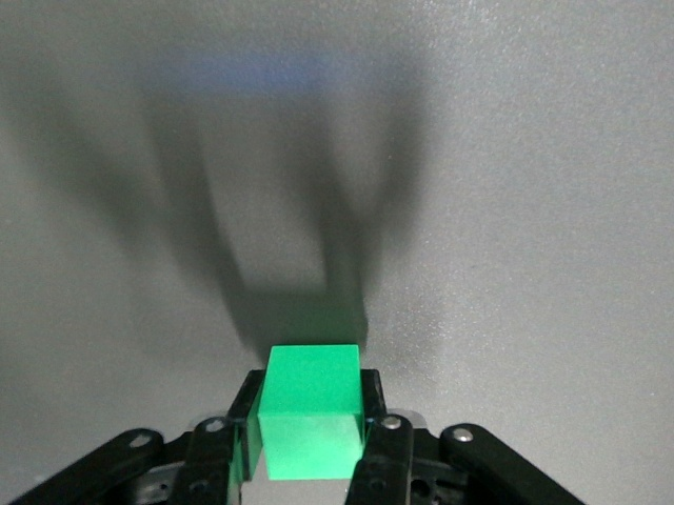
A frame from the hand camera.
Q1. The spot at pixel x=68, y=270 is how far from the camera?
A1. Approximately 153 mm

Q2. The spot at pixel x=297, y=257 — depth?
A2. Approximately 146 mm

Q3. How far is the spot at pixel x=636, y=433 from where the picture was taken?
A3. Approximately 180 mm

